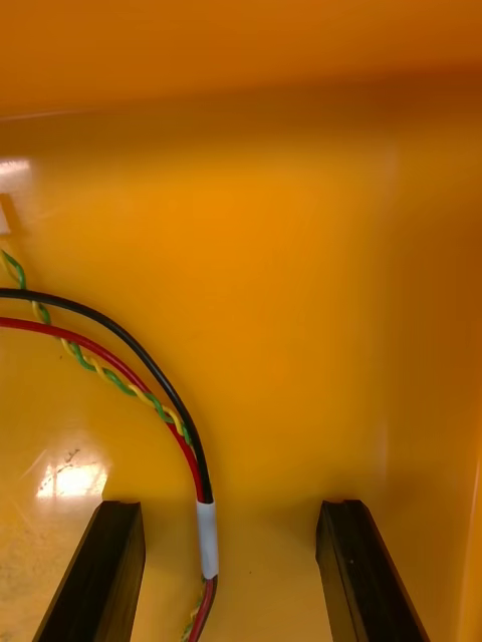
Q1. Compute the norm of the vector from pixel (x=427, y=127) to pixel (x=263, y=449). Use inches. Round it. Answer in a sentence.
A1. Pixel (x=263, y=449) lies at a distance from pixel (x=427, y=127) of about 3 inches.

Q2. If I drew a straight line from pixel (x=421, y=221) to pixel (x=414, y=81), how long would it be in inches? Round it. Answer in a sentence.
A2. The direct distance between pixel (x=421, y=221) and pixel (x=414, y=81) works out to 1 inch.

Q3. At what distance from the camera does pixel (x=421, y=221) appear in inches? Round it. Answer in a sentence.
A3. The depth of pixel (x=421, y=221) is 3 inches.

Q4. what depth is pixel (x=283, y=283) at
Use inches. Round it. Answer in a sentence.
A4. Pixel (x=283, y=283) has a depth from the camera of 3 inches.

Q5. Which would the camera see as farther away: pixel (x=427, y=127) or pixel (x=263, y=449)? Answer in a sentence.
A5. Of the pair pixel (x=427, y=127) and pixel (x=263, y=449), the one farther out is pixel (x=263, y=449).

